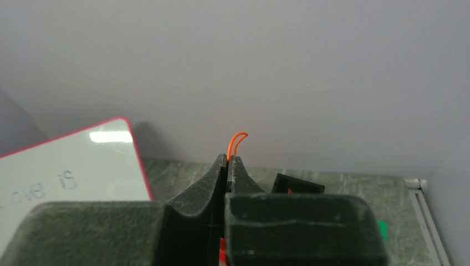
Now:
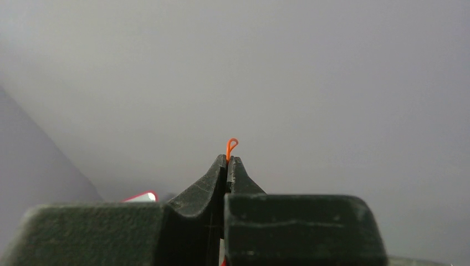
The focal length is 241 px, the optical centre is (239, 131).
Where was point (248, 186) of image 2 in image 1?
on the gripper
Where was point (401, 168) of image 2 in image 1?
[403, 90]
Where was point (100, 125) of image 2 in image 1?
[46, 25]
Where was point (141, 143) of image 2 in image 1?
[111, 54]
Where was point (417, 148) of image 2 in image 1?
[426, 70]
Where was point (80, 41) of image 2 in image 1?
out of view
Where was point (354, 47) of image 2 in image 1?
out of view
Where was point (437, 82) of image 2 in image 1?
out of view
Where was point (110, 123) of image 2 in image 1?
[64, 23]
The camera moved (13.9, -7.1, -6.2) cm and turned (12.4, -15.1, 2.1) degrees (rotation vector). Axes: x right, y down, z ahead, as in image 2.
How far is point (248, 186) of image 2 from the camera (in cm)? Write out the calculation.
Same point in image 1: it moves with the camera, so can't triangulate
Estimated depth ≈ 9.3 cm
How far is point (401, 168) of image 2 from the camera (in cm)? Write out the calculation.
Same point in image 1: (403, 90)
Lens distortion: small
Without the rotation = (403, 90) rotated by (-12.4, 15.1, -2.1) degrees = (513, 130)
Disparity in x = 513 - 401 = 112 px
Pixels from centre = 513 - 239 = 274 px
Depth = (focal length · move right - pixels from centre · move ahead) / disparity = (241 · 13.9 - 274 · (-6.2)) / 112 = (3349.9 - (-1698.8)) / 112 = 5048.7 / 112 = 45.1 cm
